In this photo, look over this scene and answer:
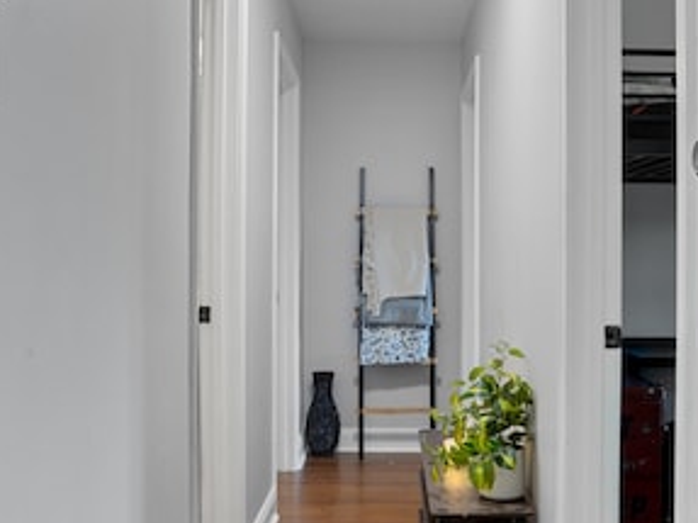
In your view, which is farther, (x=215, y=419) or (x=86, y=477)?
(x=215, y=419)

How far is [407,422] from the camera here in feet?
15.5

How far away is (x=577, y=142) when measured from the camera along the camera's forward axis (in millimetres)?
1871

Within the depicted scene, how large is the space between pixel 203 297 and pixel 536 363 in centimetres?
114

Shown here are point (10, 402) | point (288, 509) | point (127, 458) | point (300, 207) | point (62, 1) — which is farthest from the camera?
point (300, 207)

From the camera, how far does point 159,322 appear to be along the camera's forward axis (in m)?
1.74

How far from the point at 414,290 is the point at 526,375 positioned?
7.21ft

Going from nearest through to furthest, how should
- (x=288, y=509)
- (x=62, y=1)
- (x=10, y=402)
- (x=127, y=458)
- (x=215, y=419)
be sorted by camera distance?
(x=10, y=402), (x=62, y=1), (x=127, y=458), (x=215, y=419), (x=288, y=509)

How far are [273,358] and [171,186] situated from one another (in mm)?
2008

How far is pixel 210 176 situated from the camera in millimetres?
2693

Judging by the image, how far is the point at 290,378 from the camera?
4396 millimetres

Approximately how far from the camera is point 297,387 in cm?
447

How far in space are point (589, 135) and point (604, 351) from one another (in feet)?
1.73

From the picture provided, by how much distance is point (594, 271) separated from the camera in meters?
1.85

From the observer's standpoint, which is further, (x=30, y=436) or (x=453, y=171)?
(x=453, y=171)

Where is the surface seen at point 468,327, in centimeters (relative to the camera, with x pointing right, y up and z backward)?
(64, -35, -406)

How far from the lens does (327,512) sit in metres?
3.53

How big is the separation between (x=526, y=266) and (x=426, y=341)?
2181mm

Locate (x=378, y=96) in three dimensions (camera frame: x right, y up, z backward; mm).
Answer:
(188, 1008, -4771)

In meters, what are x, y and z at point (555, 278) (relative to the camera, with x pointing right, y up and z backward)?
(0.54, -0.04, -1.97)

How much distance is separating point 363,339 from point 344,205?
2.70 feet

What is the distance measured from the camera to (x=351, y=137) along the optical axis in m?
4.76

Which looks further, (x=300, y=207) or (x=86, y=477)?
(x=300, y=207)
